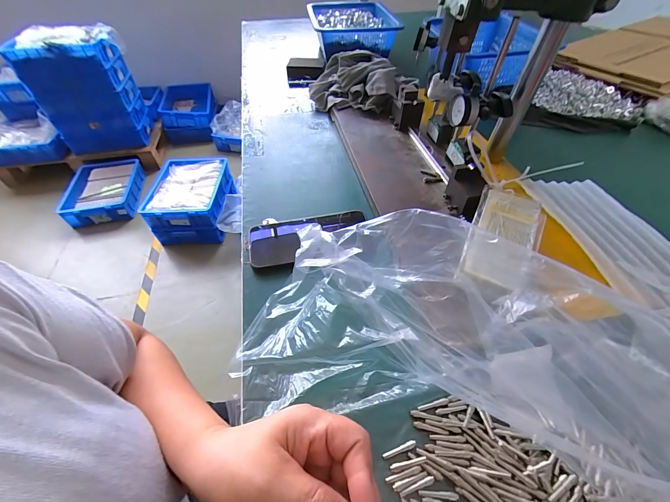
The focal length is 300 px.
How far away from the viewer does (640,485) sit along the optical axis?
0.725ft

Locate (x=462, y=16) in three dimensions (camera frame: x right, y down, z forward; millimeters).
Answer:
(133, -245, 314)

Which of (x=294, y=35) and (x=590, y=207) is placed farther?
(x=294, y=35)

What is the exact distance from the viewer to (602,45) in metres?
0.659

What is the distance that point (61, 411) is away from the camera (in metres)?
0.178

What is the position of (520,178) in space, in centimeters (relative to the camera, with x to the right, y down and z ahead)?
(27.6, -10.8, 44.8)

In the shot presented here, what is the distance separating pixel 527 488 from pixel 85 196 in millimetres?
2088

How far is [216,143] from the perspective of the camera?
2080mm

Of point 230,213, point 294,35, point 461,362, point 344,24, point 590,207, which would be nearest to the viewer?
point 461,362

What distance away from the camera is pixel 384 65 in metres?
0.597

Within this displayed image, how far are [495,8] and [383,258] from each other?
276 mm

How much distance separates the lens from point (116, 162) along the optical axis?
1.771m

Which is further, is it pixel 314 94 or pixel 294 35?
pixel 294 35

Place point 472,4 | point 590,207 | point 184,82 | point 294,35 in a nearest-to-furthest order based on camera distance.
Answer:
point 472,4 → point 590,207 → point 294,35 → point 184,82

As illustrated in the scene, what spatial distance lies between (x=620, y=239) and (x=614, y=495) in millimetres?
308

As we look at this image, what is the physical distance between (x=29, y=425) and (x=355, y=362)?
8.63 inches

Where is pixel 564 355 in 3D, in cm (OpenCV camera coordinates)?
(21.0, 9.6, 27.6)

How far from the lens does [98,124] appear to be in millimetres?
1779

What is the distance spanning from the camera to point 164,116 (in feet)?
6.776

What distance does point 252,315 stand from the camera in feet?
1.071

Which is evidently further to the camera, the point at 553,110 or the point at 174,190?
the point at 174,190

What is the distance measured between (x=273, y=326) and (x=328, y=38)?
0.756 metres

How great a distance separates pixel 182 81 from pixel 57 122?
2.994 feet
